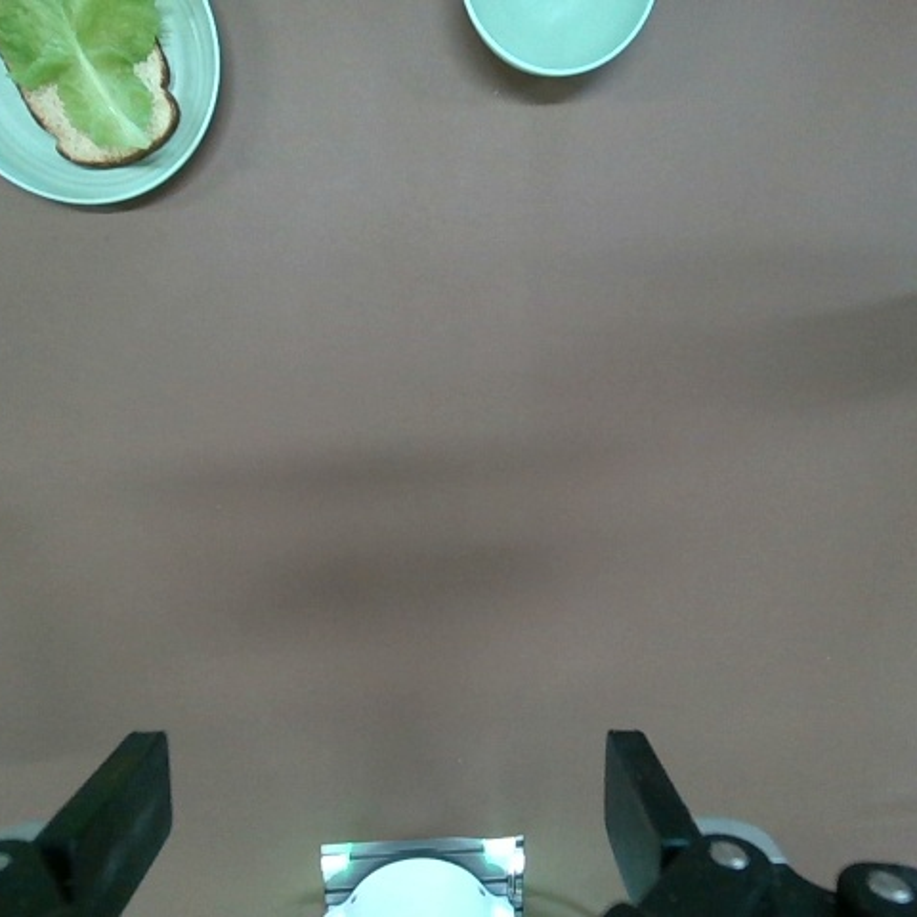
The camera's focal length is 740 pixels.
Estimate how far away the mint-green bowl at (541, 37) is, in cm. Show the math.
Actual size ≈ 10.3 cm
Edges: (482, 38), (633, 38)
Size in pixels = 633 − 482 = 151 px
Depth = focal length × actual size ÷ size in pixels = 740 × 10.3 ÷ 151 = 50.5 cm
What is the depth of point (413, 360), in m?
0.593
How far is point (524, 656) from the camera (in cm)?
66.3
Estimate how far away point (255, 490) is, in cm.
61.2
